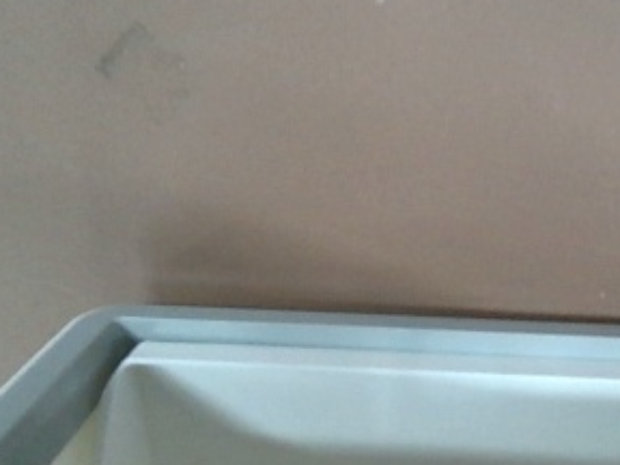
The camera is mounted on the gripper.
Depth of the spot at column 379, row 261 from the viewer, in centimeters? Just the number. 25.5
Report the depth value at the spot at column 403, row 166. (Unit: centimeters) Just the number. 24.3
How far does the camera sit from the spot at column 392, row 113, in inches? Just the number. 9.4
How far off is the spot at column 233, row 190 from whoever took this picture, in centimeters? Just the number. 25.8
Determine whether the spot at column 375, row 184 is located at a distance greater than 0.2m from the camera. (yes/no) Yes.
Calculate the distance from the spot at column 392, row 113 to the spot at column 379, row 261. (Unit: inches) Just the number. 1.8
